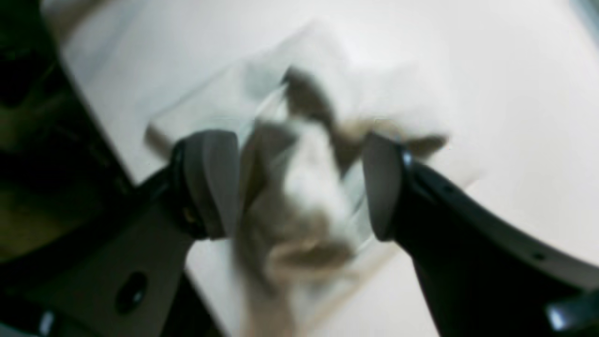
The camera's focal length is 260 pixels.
the point at (544,58) camera distance: 320 mm
viewer distance to the point at (596,69): 336 mm
the point at (356,105) camera depth: 253 mm
the point at (483,142) depth: 276 mm
